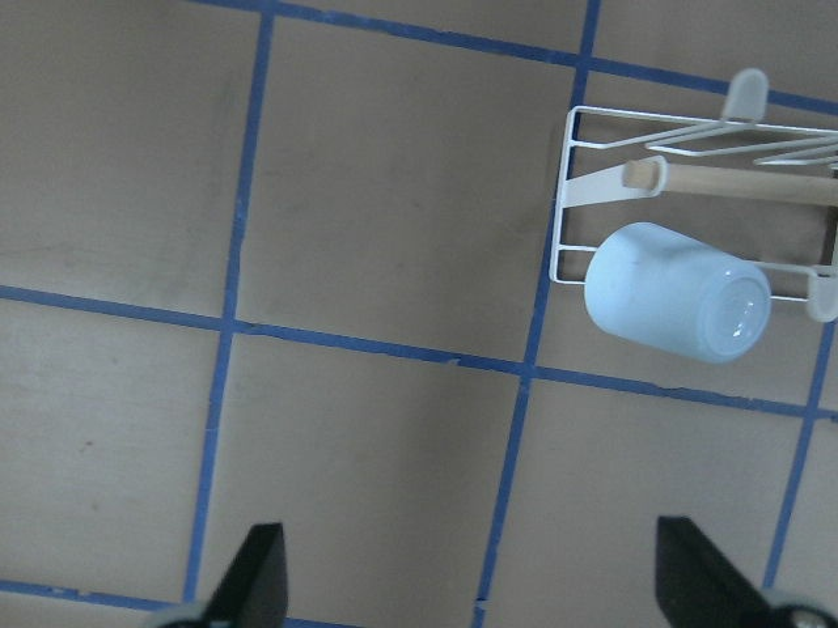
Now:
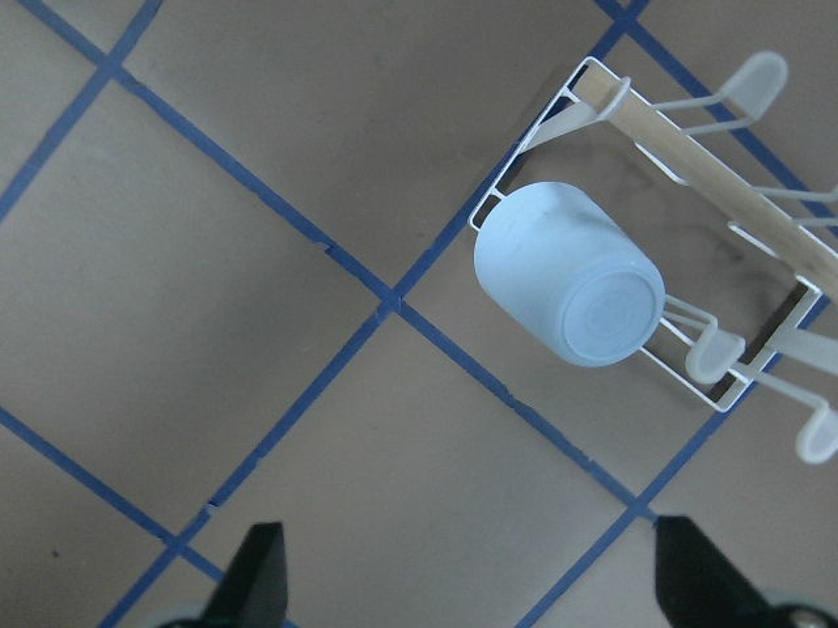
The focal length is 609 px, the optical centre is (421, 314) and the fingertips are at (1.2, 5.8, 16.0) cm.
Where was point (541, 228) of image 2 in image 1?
[641, 276]
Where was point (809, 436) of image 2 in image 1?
out of view
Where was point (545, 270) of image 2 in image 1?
[667, 308]
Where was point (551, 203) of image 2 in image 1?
[633, 251]
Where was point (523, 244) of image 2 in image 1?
[633, 295]
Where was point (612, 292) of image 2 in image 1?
[728, 299]
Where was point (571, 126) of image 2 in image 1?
[619, 195]
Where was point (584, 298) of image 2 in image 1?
[711, 315]
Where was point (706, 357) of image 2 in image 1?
[822, 302]
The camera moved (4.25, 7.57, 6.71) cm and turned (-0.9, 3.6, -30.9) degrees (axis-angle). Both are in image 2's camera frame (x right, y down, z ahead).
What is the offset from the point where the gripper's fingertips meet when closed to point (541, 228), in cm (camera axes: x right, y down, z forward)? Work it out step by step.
Same point in image 1: (641, 276)
Lens distortion: small
Corrected for the turn = (641, 276) rotated by (0.9, -3.6, 30.9) degrees = (591, 374)
Parallax in y = 374 − 228 = 146 px
Pixels from centre = 374 − 314 = 60 px
Depth = (focal length × move down − pixels from centre × move ahead) ÷ parallax = (609 × 7.57 − 60 × 6.71) ÷ 146 = (4610.13 − 402.6) ÷ 146 = 4207.53 ÷ 146 = 28.8 cm
Right of the camera = (x − centre x) × depth ÷ focal length = (541 − 421) × 28.8 ÷ 609 = 5.7 cm
Down from the camera = (y − centre y) × depth ÷ focal length = (228 − 314) × 28.8 ÷ 609 = -4.1 cm
Offset = (right, down, depth) − fingertips = (5.7, -4.1, 28.8) − (1.2, 5.8, 16.0) = (4.5, -9.9, 12.8) cm
Is that point where the fingertips would close? no
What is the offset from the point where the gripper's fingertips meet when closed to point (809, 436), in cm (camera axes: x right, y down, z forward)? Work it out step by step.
Same point in image 1: out of view, so can't triangulate
Estimated depth ≈ 29.5 cm
Right of the camera = (x − centre x) × depth ÷ focal length = (809 − 421) × 29.5 ÷ 609 = 18.8 cm
Down from the camera = (y − centre y) × depth ÷ focal length = (436 − 314) × 29.5 ÷ 609 = 5.9 cm
Offset = (right, down, depth) − fingertips = (18.8, 5.9, 29.5) − (1.2, 5.8, 16.0) = (17.6, 0.1, 13.5) cm
Is that point where the fingertips would close? no
